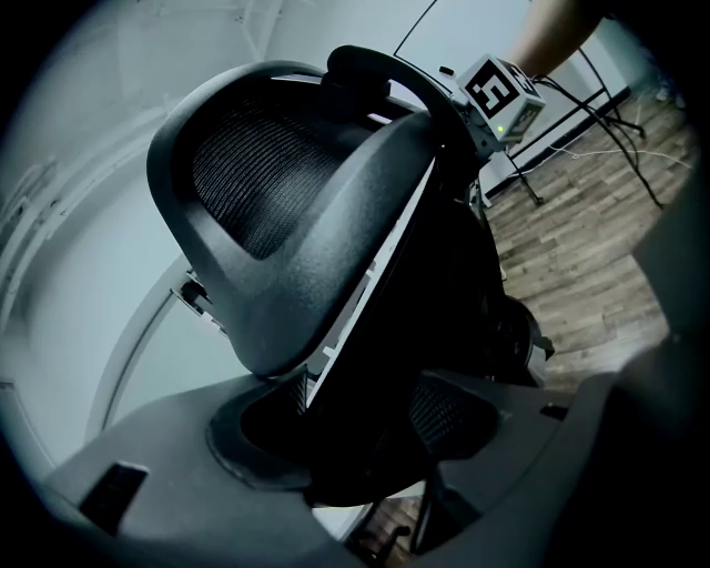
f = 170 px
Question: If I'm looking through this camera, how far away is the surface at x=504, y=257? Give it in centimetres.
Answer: about 115.5 cm

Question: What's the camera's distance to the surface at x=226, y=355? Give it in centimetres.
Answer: about 82.6 cm

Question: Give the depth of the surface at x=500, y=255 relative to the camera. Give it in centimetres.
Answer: about 120.1 cm

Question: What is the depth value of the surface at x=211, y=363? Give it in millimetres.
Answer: about 761 mm

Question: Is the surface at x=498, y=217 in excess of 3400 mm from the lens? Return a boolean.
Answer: false

